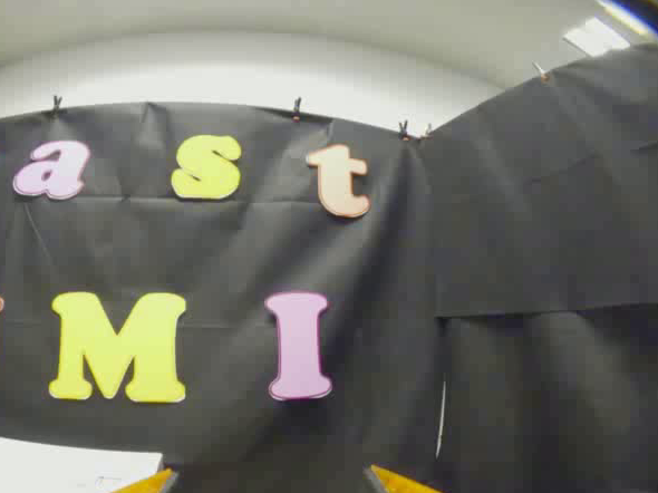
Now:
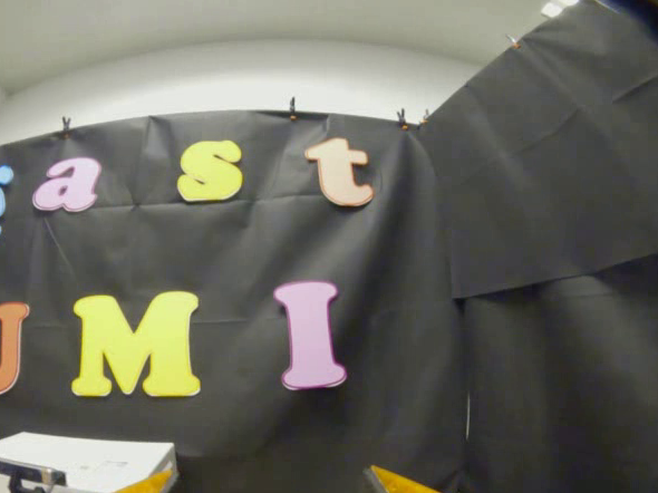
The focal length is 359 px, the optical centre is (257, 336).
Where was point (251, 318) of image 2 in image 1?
[239, 325]
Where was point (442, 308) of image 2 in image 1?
[424, 325]
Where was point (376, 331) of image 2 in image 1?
[360, 345]
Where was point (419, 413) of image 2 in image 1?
[396, 424]
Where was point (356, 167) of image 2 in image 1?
[355, 177]
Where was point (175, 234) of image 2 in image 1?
[165, 232]
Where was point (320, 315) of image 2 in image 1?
[310, 326]
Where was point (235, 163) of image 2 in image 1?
[234, 161]
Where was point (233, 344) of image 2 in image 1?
[220, 351]
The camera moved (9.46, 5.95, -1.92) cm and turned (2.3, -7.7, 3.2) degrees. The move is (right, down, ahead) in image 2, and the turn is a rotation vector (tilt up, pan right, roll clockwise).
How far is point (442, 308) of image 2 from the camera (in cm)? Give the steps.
Same point in image 1: (424, 325)
Lens distortion: too large to triangulate
Depth by eye ~ 92.3 cm
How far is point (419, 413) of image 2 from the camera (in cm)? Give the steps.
Same point in image 1: (396, 424)
Lens distortion: too large to triangulate
Depth by eye ~ 90.9 cm
